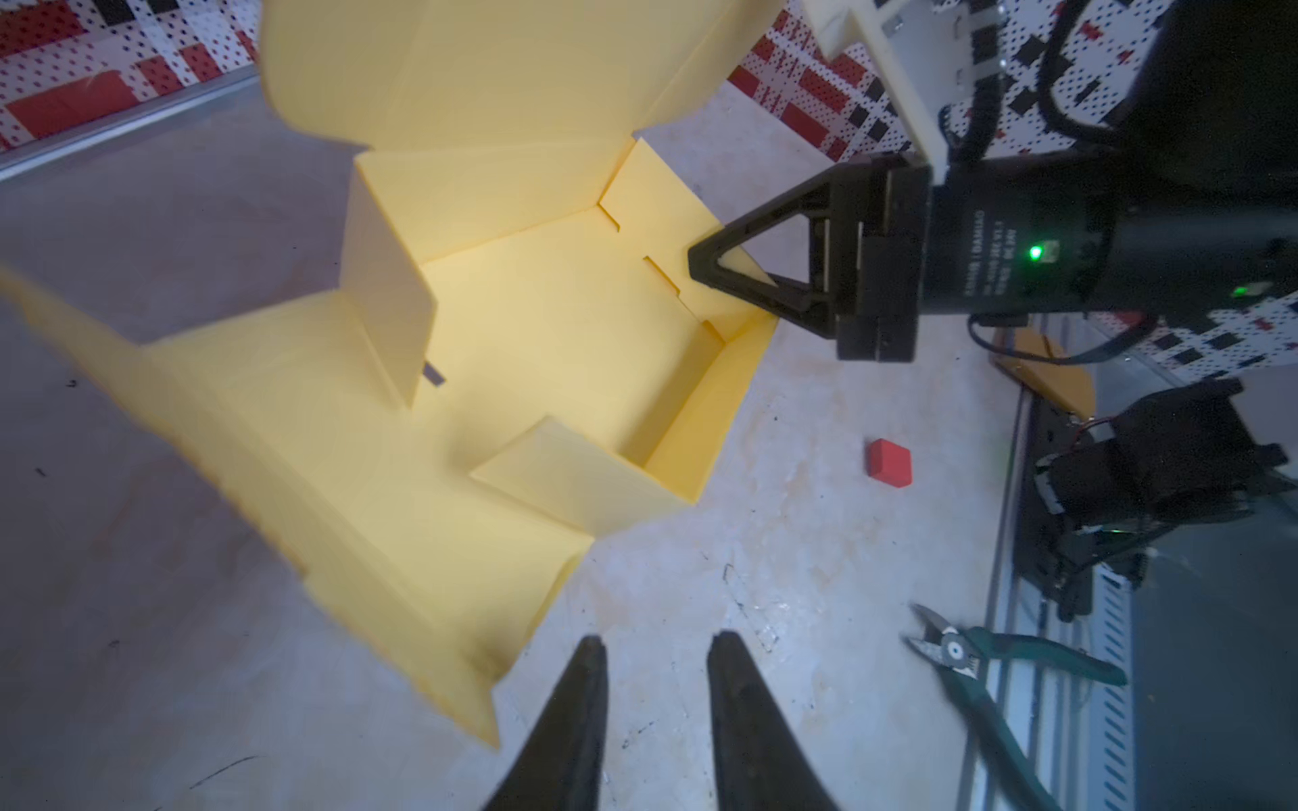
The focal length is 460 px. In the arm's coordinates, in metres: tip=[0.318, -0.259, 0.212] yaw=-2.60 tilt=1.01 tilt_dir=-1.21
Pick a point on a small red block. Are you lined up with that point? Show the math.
Small red block: pixel (885, 457)
Going straight down, the gripper lands at: (564, 671)
Error right in the image: about 0.252 m
Error up in the image: about 0.147 m
Image right, in the arm's axes = (cos(yaw), sin(yaw)) = (cos(-2.60), sin(-2.60)) = (-0.857, -0.516)
Image up, in the arm's axes = (-sin(yaw), cos(yaw)) = (0.516, -0.857)
Move = error right * image right + error up * image up = 0.252 * (-0.857, -0.516) + 0.147 * (0.516, -0.857) = (-0.140, -0.256) m
New position = tip + move = (0.318, -0.259) + (-0.140, -0.256) = (0.178, -0.515) m
Length of the move = sqrt((-0.140)^2 + (-0.256)^2) = 0.292 m
Lined up (within 0.02 m)? 0.292 >= 0.02, so no
